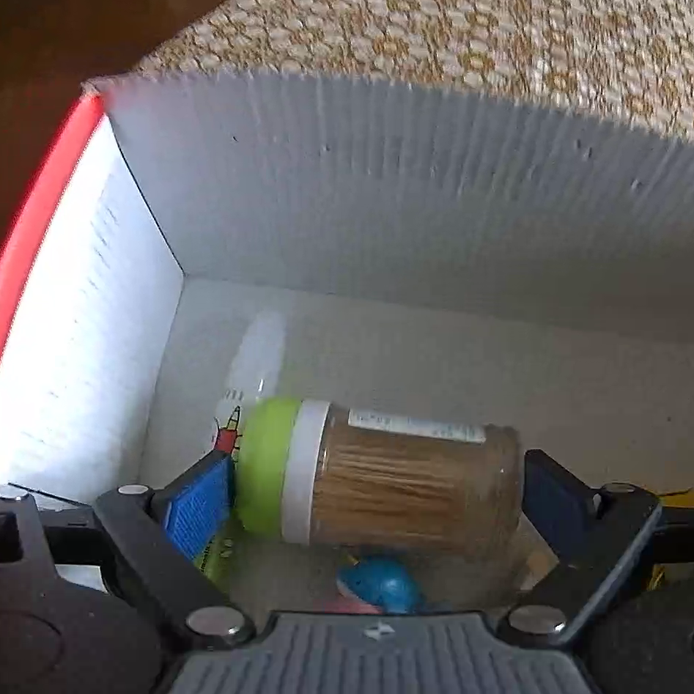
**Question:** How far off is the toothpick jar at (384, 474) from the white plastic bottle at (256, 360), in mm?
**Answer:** around 97 mm

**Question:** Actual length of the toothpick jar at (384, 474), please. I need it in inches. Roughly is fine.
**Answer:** around 3 in

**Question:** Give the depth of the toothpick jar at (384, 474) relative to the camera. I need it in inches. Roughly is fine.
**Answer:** around 5 in

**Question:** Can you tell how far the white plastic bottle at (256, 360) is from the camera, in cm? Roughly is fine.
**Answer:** around 21 cm

